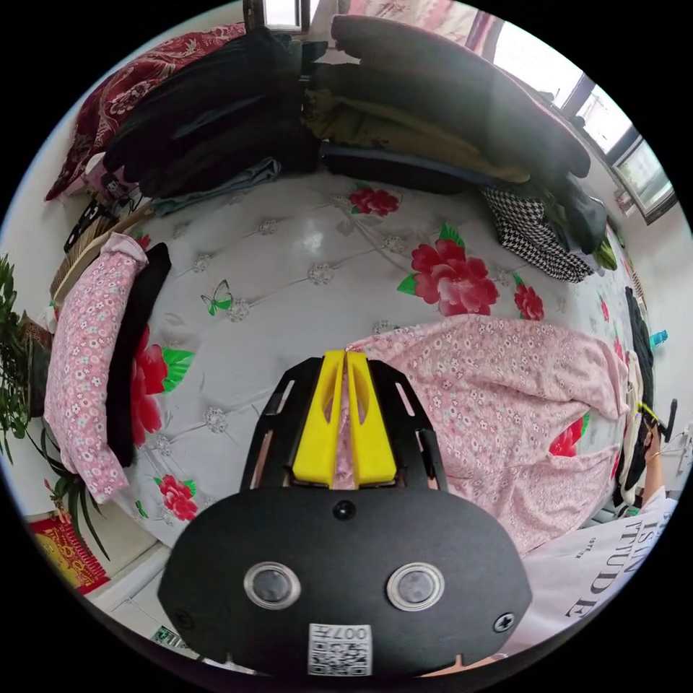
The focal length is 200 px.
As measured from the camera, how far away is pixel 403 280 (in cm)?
24.2

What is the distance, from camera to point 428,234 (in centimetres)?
25.7

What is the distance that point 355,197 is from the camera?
0.261 meters

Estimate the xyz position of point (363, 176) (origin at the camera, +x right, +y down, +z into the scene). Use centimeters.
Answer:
(2.3, -29.1, 26.1)

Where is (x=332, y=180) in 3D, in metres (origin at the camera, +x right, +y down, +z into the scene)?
(-0.029, -0.284, 0.265)

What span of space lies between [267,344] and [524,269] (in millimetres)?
430

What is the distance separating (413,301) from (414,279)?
3.1cm

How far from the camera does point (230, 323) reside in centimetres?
22.0

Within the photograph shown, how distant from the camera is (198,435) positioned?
198 mm

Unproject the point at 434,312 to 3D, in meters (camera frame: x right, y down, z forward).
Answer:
(0.105, -0.050, 0.238)

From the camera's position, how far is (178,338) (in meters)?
0.212

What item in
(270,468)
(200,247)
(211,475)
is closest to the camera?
(270,468)

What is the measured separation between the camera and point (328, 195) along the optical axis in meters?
0.258

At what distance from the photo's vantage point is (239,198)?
0.821 feet

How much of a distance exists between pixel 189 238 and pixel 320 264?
0.233 m

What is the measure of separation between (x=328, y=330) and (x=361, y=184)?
258 mm

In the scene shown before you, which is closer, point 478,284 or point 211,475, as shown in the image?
point 211,475

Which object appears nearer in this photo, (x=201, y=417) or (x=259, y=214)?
(x=201, y=417)

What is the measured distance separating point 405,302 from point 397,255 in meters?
0.067

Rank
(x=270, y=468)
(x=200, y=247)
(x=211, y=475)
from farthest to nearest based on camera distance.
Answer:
1. (x=200, y=247)
2. (x=211, y=475)
3. (x=270, y=468)

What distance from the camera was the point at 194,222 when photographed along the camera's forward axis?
239 mm

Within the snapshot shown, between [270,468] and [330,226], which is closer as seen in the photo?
[270,468]

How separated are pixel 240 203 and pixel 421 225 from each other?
0.945ft
